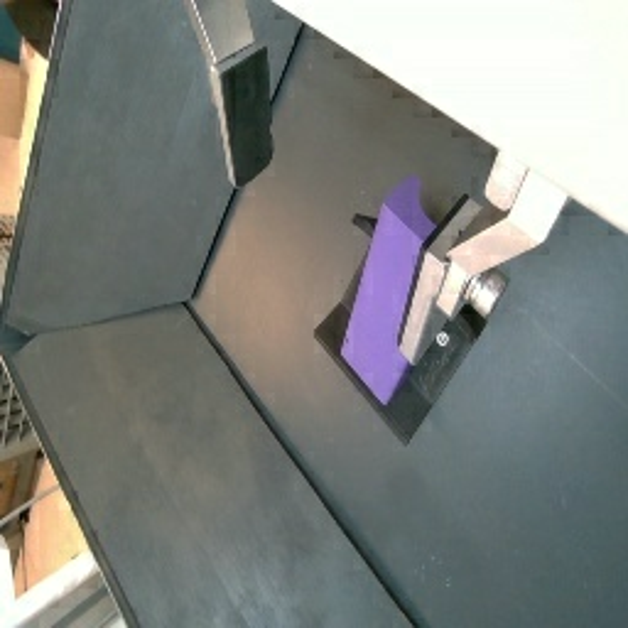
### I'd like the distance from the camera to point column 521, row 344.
32.7 cm

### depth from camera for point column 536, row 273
31.7 cm

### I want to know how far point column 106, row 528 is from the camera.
41.5 cm

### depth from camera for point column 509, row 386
33.4 cm

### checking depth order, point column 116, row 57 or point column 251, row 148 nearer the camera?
point column 251, row 148

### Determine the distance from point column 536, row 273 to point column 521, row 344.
4.7 cm

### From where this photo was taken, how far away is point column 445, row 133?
34.5 cm

